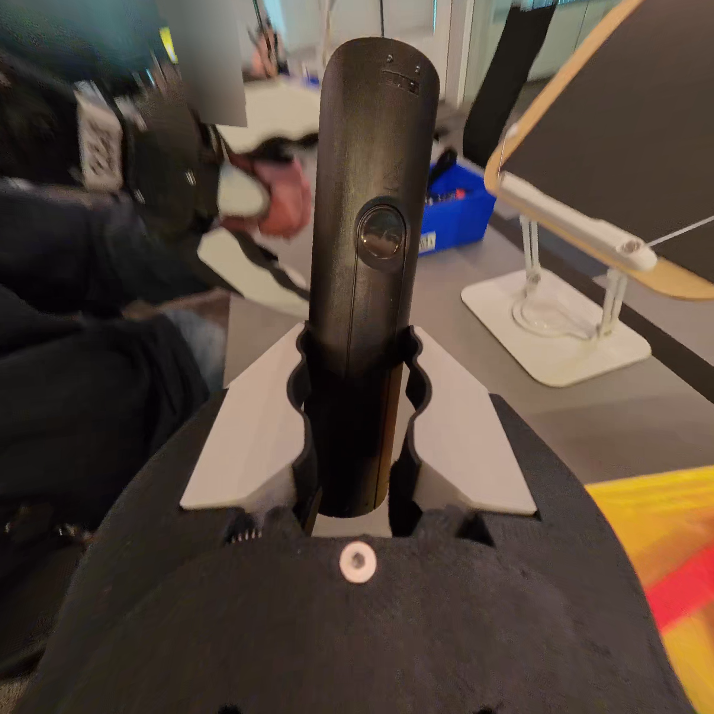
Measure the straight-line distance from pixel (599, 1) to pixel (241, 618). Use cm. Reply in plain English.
Taking depth into account, pixel (599, 1) and pixel (241, 618) are 645.3cm apart.
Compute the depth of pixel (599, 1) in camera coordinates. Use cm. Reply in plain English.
Pixel (599, 1) is at a depth of 368.0cm.
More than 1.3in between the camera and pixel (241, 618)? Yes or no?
Yes
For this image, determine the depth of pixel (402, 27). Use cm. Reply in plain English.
The distance from the camera to pixel (402, 27) is 393.9cm.
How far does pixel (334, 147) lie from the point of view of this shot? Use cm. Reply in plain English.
The camera sees pixel (334, 147) at a depth of 10.1cm.
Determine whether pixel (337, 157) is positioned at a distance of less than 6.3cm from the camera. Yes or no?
No
